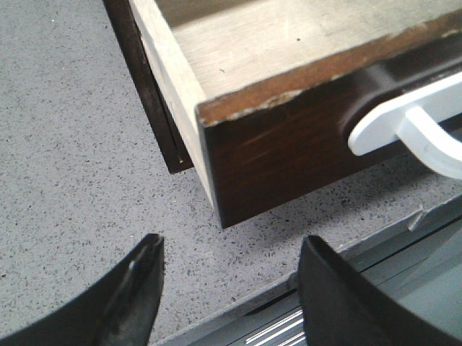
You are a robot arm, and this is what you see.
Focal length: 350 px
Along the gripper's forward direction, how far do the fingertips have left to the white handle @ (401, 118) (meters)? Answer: 0.035 meters.
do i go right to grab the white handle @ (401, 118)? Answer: Yes.
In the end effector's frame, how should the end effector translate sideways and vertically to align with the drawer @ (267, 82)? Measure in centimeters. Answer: 1.1 centimeters right and 5.6 centimeters up.
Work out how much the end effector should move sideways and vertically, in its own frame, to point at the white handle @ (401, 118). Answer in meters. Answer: 0.066 meters right and 0.038 meters up.
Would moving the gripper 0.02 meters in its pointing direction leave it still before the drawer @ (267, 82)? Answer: No.
